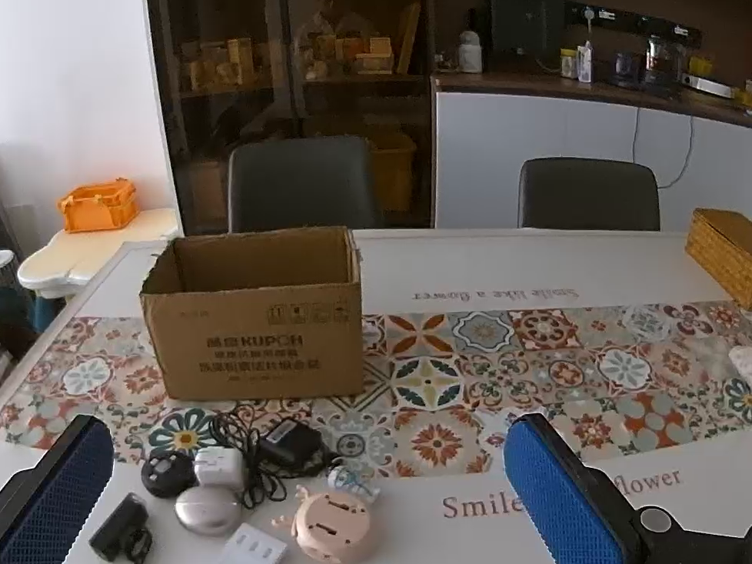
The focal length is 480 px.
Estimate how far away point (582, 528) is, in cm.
7.1
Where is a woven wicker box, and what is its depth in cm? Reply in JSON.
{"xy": [713, 238], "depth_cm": 67.0}
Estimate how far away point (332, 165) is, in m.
1.209
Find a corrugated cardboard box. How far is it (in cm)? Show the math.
Location: (247, 314)
Endpoints: (147, 324), (360, 308)
Size in the image = sqrt((360 - 147)**2 + (324 - 308)**2) = 214 px
Real size ~ 22.7 cm
Distance = focal length * real size / size in the image = 480 * 22.7 / 214 = 50.9 cm
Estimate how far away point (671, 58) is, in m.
1.161
